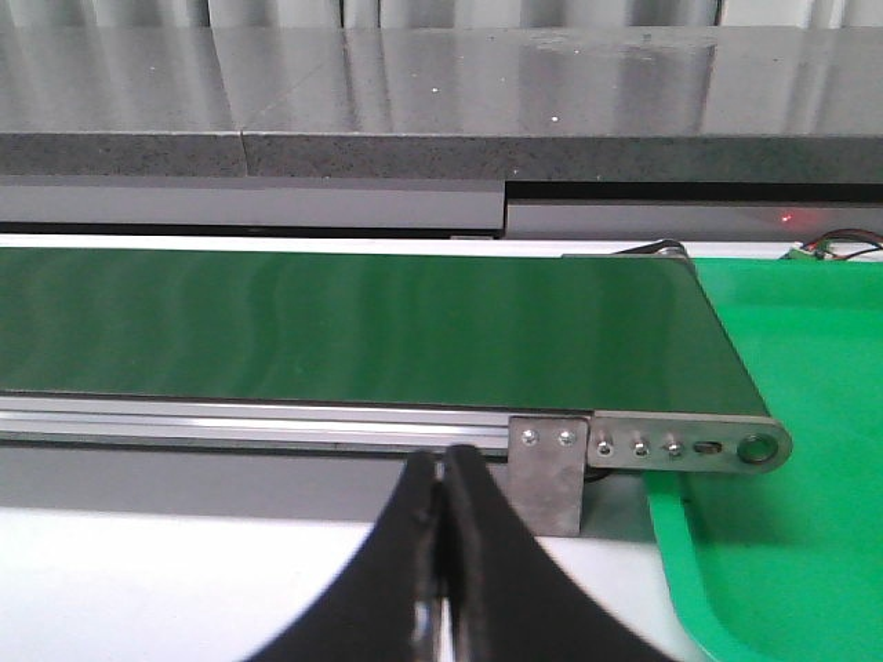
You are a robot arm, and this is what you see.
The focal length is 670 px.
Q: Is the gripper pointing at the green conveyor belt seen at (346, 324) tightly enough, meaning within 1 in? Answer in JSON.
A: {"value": false}
